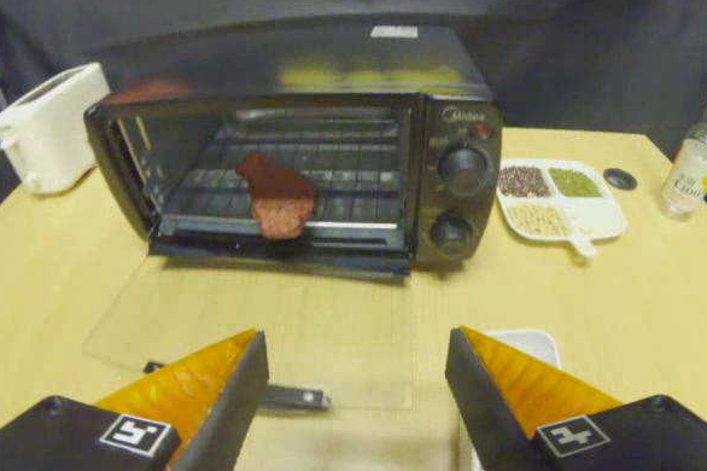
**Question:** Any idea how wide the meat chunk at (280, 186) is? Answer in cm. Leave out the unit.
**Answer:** 6.2

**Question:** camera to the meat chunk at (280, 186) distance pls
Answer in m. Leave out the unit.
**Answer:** 0.373

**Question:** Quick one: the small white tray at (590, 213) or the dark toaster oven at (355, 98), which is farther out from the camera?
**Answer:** small white tray

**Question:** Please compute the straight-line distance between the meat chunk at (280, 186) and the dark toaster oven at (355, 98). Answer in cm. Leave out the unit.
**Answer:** 15.5

